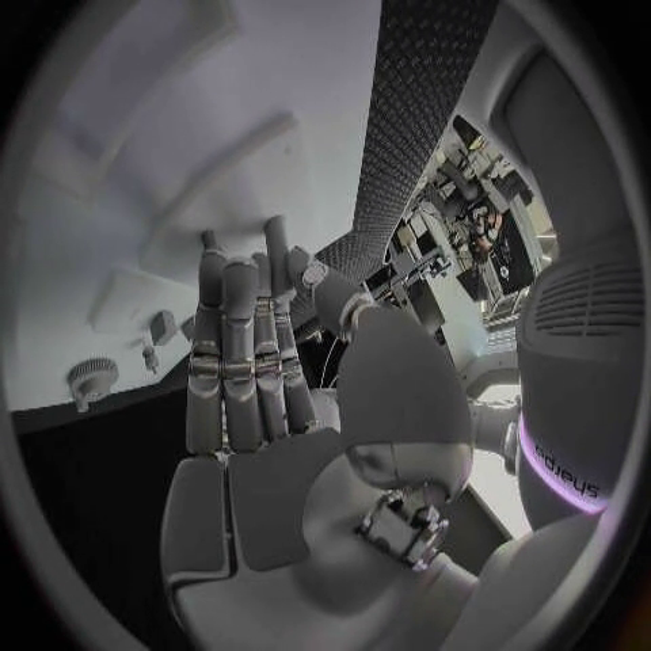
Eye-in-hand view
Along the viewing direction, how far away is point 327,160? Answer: It's about 10.7cm away.
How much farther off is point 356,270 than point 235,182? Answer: Point 356,270 is farther by 35.3cm.
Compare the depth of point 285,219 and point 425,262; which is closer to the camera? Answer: Point 285,219 is closer.
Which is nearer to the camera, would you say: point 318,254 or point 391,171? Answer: That's point 391,171.
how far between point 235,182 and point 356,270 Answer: About 37.9cm, straight-line.
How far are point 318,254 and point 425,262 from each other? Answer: About 120.2cm, straight-line.
